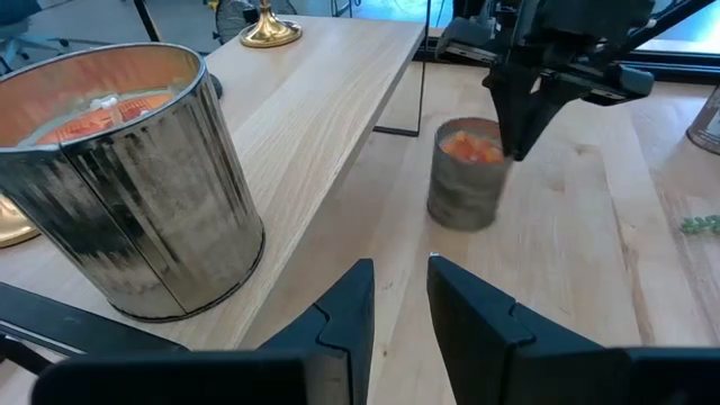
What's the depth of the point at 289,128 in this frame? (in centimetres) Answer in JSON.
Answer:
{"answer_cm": 25.5}
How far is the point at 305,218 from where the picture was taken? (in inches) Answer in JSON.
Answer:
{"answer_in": 7.5}
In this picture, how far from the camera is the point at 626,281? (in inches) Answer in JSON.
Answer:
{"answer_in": 12.6}
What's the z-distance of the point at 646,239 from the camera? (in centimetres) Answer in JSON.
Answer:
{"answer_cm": 35.2}
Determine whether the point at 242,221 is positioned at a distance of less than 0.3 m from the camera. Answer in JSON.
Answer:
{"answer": true}
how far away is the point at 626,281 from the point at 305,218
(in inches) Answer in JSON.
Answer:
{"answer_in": 11.8}
